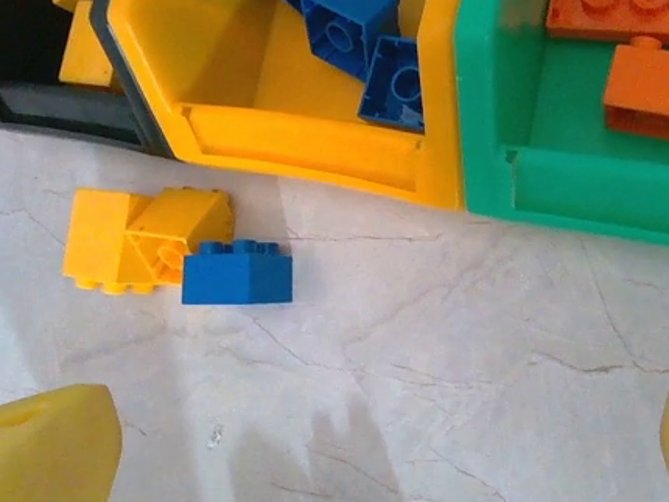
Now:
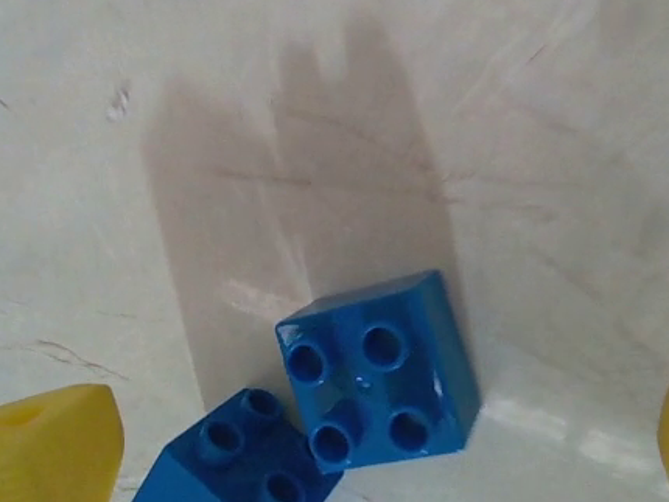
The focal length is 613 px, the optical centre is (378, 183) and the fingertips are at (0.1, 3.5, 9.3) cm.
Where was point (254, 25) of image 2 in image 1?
[296, 399]
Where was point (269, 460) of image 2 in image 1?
out of view
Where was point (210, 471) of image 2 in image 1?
out of view
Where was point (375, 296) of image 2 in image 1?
out of view
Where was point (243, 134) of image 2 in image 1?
[290, 463]
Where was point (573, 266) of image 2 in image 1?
out of view
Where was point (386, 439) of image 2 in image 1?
out of view
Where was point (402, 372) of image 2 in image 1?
out of view
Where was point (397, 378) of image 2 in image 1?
out of view
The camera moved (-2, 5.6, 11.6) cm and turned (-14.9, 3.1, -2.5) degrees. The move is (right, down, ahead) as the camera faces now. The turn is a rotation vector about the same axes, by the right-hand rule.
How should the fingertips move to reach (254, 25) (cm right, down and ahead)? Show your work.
Match in image 1: (296, 399)
Lens distortion: small
With the camera's turn undone = (296, 399) rotated by (14.9, -3.1, 2.5) degrees = (262, 228)
Shift in y = 228 - 25 = 203 px
Pixels from centre = 228 - 183 = 45 px
Depth = (focal length * move down - pixels from centre * move ahead) / shift = (613 * 5.6 - 45 * 11.6) / 203 = (3432.8 - 522) / 203 = 2910.8 / 203 = 14.3 cm
Right of the camera = (x - centre x) * depth / focal length = (254 - 378) * 14.3 / 613 = -2.9 cm
Down from the camera = (y - centre y) * depth / focal length = (25 - 183) * 14.3 / 613 = -3.7 cm
Offset = (right, down, depth) - fingertips = (-2.9, -3.7, 14.3) - (0.1, 3.5, 9.3) = (-3.0, -7.2, 5.0) cm
Would the fingertips close on that exact spot? no
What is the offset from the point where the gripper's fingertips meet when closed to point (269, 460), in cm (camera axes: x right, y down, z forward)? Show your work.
Match in image 1: out of view, so can't triangulate
Depth by eye ≈ 12.9 cm
Right of the camera = (x - centre x) * depth / focal length = (269 - 378) * 12.9 / 613 = -2.3 cm
Down from the camera = (y - centre y) * depth / focal length = (460 - 183) * 12.9 / 613 = 5.8 cm
Offset = (right, down, depth) - fingertips = (-2.3, 5.8, 12.9) - (0.1, 3.5, 9.3) = (-2.4, 2.3, 3.6) cm
Would the fingertips close on that exact spot? no
